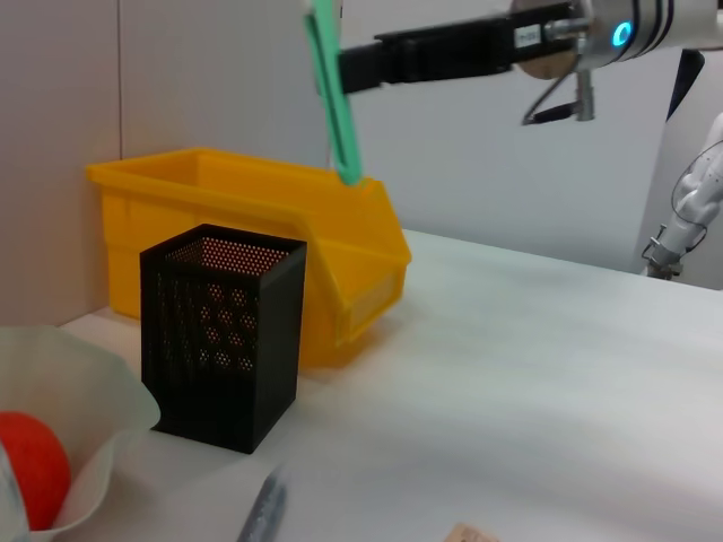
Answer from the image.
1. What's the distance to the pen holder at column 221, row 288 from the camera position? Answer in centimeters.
36.5
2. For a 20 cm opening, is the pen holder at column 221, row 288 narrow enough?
Yes.
